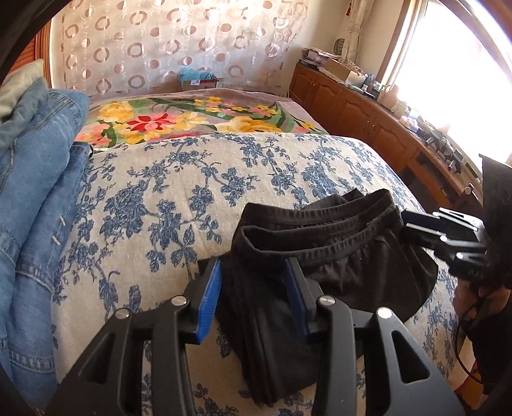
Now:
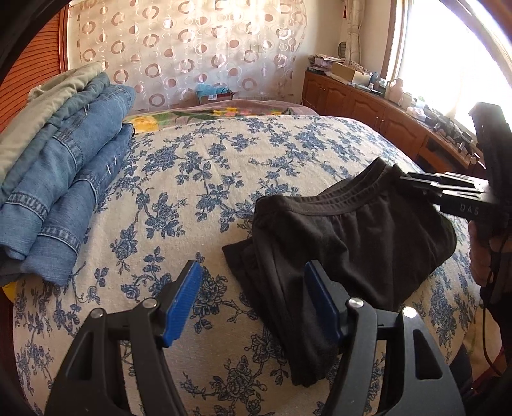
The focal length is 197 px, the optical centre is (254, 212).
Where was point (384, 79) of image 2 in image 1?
[379, 83]
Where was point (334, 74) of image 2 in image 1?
[327, 71]
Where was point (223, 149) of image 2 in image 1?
[210, 199]
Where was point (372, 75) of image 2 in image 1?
[367, 77]
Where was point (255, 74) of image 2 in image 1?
[243, 61]
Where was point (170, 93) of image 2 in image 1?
[151, 75]
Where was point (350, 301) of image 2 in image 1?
on the gripper
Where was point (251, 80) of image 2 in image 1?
[238, 67]
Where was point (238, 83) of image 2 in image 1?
[224, 69]
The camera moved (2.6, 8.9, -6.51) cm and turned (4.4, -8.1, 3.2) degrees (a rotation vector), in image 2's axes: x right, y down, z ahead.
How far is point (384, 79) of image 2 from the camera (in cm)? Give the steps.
Same point in image 1: (379, 83)
Lens distortion: too large to triangulate
Depth by eye ≈ 120.5 cm
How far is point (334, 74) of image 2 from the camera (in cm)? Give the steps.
Same point in image 1: (327, 71)
Lens distortion: too large to triangulate
Depth by eye ≈ 141.1 cm
